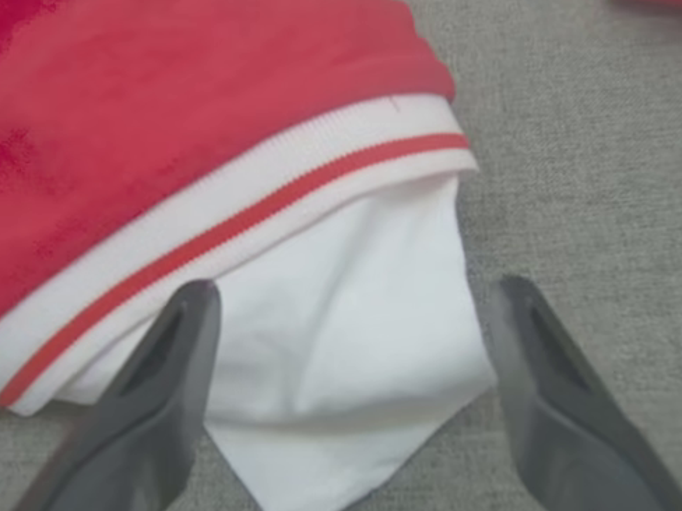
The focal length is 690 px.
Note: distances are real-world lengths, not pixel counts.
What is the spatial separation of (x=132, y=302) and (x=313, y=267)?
0.104 feet

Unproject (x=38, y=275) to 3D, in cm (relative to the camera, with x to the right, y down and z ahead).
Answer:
(-5.3, 0.4, 12.3)

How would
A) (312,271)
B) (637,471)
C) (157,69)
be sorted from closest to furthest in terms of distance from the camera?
1. (637,471)
2. (312,271)
3. (157,69)

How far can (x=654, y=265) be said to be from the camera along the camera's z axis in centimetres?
13.9

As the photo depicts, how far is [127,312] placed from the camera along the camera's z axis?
0.391 ft

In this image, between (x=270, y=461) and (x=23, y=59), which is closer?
(x=270, y=461)

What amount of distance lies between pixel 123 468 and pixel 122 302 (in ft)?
0.159

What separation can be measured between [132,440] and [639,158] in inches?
4.79

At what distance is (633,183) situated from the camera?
0.148m

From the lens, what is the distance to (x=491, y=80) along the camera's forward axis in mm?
168

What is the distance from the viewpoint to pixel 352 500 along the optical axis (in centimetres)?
13.2

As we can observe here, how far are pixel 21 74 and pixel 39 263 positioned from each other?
5.0 centimetres

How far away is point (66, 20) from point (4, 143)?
3.6cm

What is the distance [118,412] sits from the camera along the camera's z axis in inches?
3.16

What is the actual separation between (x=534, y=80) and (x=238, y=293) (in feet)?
0.308

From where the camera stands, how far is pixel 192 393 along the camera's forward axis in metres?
0.089

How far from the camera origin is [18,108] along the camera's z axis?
0.141 meters

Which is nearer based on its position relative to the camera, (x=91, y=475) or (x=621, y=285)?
(x=91, y=475)

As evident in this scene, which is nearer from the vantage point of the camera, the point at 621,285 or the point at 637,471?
the point at 637,471

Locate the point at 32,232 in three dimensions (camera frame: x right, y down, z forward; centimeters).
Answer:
(-5.6, -0.4, 12.6)

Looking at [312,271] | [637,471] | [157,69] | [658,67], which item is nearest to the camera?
[637,471]

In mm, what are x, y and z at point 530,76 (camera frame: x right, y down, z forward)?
(46, -44, 167)

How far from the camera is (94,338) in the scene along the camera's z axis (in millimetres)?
120
